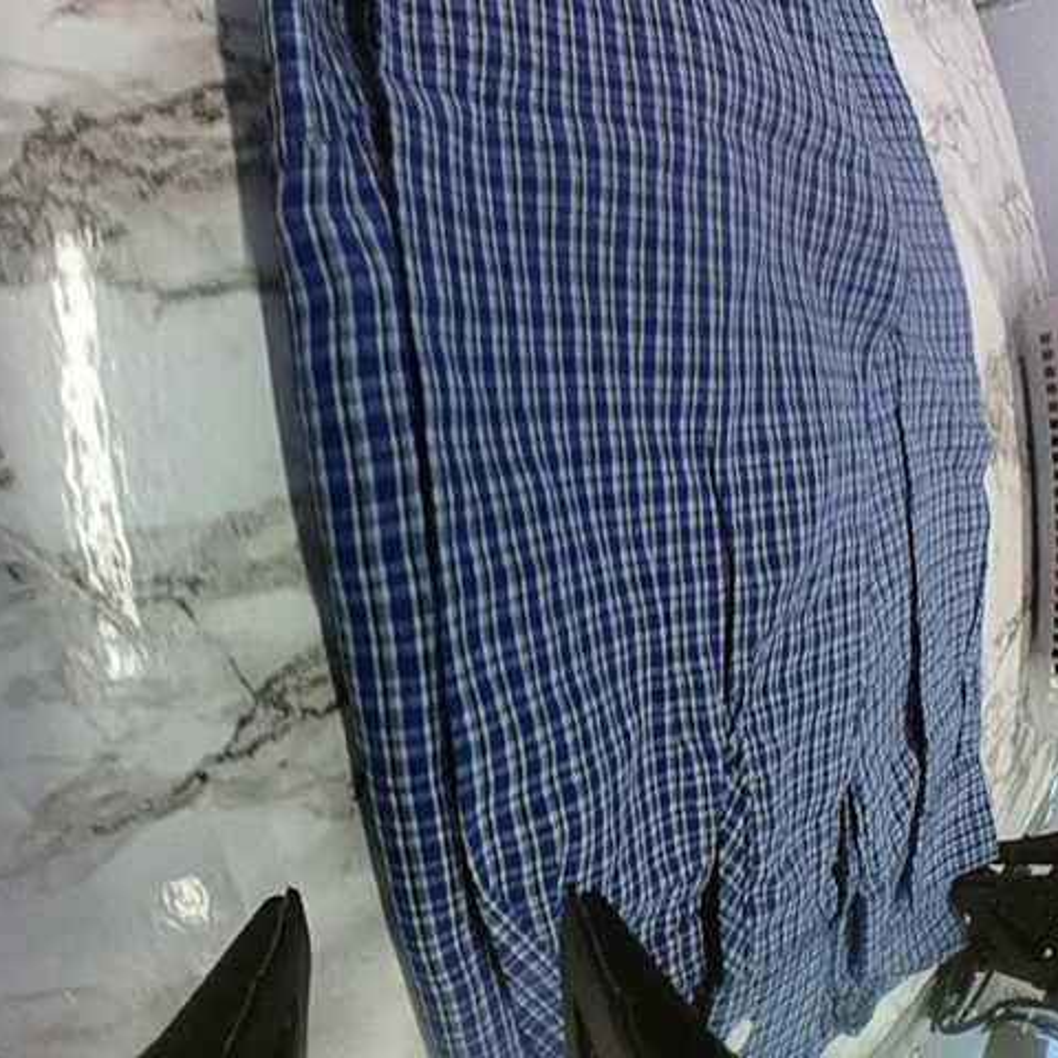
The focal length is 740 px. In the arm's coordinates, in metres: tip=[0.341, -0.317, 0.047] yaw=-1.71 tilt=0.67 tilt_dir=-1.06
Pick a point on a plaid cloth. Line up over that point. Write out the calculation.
Plaid cloth: at (627, 303)
Spot straight below the gripper: (319, 833)
Error right in the image ≈ 0.067 m
Error up in the image ≈ 0.100 m
Image right, in the arm's axes = (cos(yaw), sin(yaw)) = (cos(-1.71), sin(-1.71)) = (-0.139, -0.990)
Image up, in the arm's axes = (-sin(yaw), cos(yaw)) = (0.990, -0.139)
Move = error right × image right + error up × image up = 0.067 × (-0.139, -0.990) + 0.100 × (0.990, -0.139) = (0.090, -0.080) m
Target = tip + move = (0.341, -0.317) + (0.090, -0.080) = (0.431, -0.397) m
Distance to move = √(0.090² + (-0.080)²) = 0.120 m
Lined up already (within 0.02 m)? 0.120 ≥ 0.02, so no
